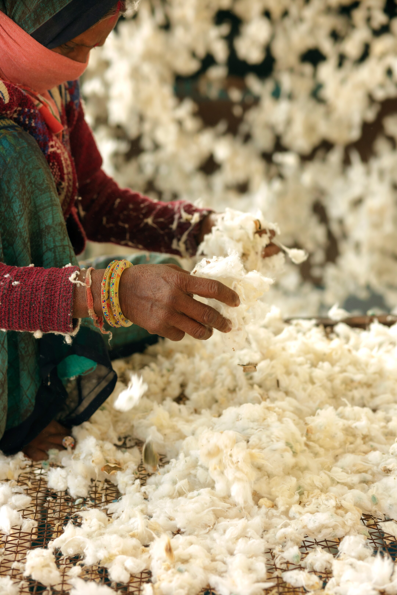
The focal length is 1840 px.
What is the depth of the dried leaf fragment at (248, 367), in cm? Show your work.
Edges: (237, 366), (257, 364)
Physical size ≈ 2.0 cm
Size in pixels = sqrt((257 - 237)^2 + (366 - 364)^2) = 20 px
Depth = focal length * physical size / size in pixels = 1840 * 2.0 / 20 = 184.0 cm
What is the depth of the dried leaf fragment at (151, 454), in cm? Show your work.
Edges: (149, 439), (151, 473)
Physical size ≈ 3.5 cm
Size in pixels = sqrt((151 - 149)^2 + (473 - 439)^2) = 34 px
Depth = focal length * physical size / size in pixels = 1840 * 3.5 / 34 = 189.4 cm
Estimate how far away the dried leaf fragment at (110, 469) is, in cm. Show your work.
Edges: (101, 468), (121, 469)
Physical size ≈ 2.1 cm
Size in pixels = sqrt((121 - 101)^2 + (469 - 468)^2) = 20 px
Depth = focal length * physical size / size in pixels = 1840 * 2.1 / 20 = 193.2 cm
